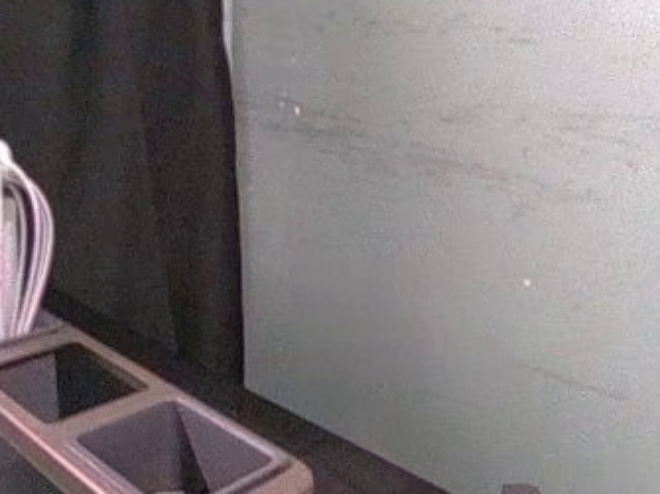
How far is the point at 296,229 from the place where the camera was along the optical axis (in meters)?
0.970

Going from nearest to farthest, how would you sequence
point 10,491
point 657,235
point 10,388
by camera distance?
point 10,388 → point 10,491 → point 657,235

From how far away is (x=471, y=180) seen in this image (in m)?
0.785

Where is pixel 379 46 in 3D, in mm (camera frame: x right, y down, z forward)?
(52, -214, 824)

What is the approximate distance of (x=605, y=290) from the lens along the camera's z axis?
0.717m

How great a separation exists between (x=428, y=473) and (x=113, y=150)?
547mm

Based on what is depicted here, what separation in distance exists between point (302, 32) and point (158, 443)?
0.682m

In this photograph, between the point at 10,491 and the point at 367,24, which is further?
the point at 367,24

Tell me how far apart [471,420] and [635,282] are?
0.249m

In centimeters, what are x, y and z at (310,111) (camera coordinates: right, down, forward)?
(-2.4, -16.1, 91.2)

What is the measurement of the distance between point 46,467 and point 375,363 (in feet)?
2.250

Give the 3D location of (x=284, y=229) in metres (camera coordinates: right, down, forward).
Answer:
(-0.058, -0.023, 0.983)

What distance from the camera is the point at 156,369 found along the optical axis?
68.3cm

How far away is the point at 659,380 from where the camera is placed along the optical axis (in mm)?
703

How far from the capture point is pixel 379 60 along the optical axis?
0.828m

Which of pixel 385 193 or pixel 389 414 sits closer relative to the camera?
pixel 385 193

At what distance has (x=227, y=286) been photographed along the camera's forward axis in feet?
3.385

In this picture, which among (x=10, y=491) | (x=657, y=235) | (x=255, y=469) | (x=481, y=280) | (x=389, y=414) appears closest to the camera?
(x=255, y=469)

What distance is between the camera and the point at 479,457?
0.855 meters

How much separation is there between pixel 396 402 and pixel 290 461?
2.218 feet

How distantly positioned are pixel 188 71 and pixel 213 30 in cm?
6.0

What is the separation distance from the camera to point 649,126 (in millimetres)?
660

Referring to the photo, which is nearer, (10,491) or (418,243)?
(10,491)
